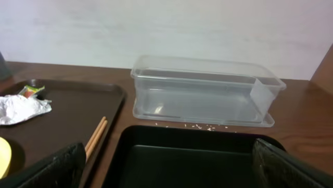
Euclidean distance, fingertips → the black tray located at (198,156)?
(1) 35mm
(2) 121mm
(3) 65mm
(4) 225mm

4

